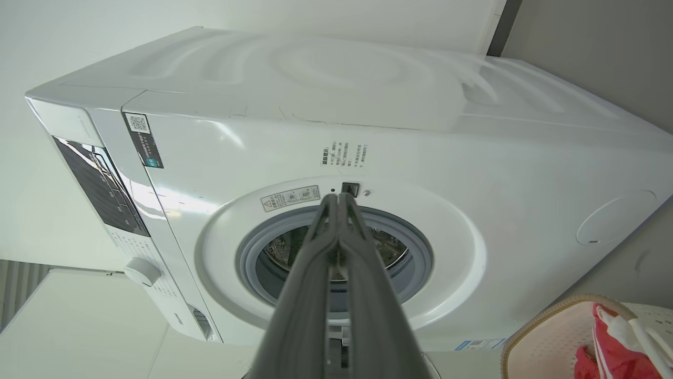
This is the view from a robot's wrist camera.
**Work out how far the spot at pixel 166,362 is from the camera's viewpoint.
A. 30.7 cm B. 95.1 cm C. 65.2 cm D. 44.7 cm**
B

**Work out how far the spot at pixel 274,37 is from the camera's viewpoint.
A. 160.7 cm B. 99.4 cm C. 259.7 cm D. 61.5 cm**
D

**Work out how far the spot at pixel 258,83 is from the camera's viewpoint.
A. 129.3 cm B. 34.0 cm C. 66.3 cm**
B

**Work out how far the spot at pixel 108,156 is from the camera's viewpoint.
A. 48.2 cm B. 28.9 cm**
B

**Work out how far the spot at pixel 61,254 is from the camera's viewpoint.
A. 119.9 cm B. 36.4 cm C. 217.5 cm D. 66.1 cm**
A

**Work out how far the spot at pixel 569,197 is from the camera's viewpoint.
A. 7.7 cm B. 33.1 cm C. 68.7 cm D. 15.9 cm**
B

